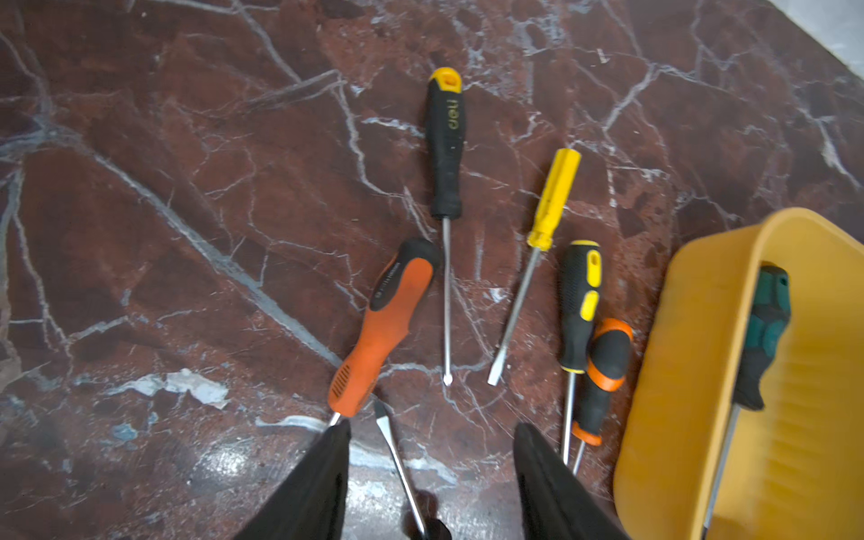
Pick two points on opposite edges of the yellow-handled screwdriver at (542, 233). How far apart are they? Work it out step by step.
Physical span ~ 16.0 cm
Edges: (492, 384), (570, 149)
Span in pixels = sqrt((570 - 492)**2 + (384 - 149)**2) = 248 px
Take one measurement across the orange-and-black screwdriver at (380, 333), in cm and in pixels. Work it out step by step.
Physical span ~ 2.2 cm
Edges: (362, 324), (399, 342)
Span in pixels = sqrt((399 - 362)**2 + (342 - 324)**2) = 41 px
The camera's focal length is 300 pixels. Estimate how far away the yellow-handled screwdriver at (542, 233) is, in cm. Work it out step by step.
Depth = focal length * physical span / span in pixels = 300 * 16.0 / 248 = 19.4 cm
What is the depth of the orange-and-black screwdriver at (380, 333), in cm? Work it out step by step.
Depth = focal length * physical span / span in pixels = 300 * 2.2 / 41 = 16.1 cm
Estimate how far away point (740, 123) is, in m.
0.279
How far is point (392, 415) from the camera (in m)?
0.188
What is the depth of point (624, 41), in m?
0.251
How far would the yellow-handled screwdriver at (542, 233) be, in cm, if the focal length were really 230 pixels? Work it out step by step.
Depth = focal length * physical span / span in pixels = 230 * 16.0 / 248 = 14.8 cm
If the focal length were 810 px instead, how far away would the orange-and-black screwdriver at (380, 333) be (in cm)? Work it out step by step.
Depth = focal length * physical span / span in pixels = 810 * 2.2 / 41 = 43.5 cm
